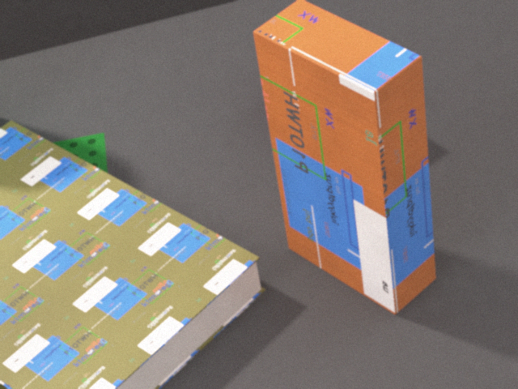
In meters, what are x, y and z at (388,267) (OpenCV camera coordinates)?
(0.073, 0.041, 0.791)

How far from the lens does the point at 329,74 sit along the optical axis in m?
0.722

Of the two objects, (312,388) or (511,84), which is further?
(511,84)

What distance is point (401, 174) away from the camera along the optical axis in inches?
29.70

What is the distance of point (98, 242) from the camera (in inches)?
33.53

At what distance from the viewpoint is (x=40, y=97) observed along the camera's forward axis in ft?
3.319

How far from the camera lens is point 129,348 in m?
0.786

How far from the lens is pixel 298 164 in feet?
2.622

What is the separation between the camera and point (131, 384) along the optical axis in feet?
2.560

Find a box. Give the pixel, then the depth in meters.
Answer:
[350,151], 0.750 meters

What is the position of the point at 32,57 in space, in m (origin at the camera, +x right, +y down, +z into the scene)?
(-0.170, -0.103, 1.049)

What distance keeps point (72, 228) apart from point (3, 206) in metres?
0.054

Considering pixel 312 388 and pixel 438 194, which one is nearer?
pixel 312 388

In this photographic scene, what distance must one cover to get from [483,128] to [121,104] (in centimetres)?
25.7

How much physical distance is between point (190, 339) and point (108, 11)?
0.662 meters

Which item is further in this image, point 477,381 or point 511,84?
point 511,84

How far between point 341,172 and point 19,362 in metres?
0.212

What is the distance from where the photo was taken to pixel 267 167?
3.035 feet
